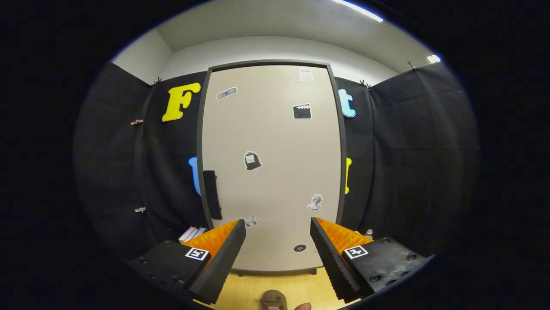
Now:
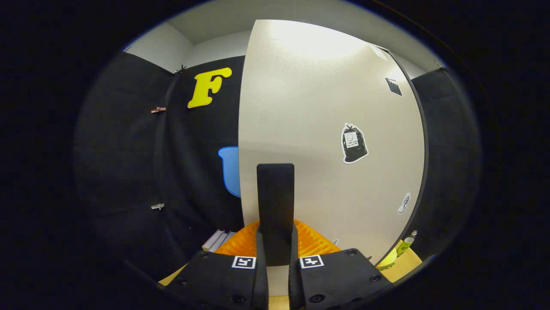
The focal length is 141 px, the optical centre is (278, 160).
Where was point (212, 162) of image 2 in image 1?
[183, 170]
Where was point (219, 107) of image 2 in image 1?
[188, 121]
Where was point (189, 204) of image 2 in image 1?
[166, 207]
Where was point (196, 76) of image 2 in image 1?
[169, 90]
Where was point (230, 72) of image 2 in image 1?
[199, 87]
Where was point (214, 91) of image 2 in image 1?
[184, 106]
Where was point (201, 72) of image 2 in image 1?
[174, 86]
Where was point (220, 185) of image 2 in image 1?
[191, 190]
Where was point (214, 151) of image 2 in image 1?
[185, 160]
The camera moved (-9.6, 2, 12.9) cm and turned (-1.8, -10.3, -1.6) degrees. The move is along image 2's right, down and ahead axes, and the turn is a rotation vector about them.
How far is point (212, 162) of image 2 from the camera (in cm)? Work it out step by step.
Same point in image 1: (183, 170)
Lens distortion: too large to triangulate
Depth ≈ 68.0 cm
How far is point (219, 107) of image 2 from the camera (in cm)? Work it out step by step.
Same point in image 1: (188, 121)
Lens distortion: too large to triangulate
Depth ≈ 69.4 cm
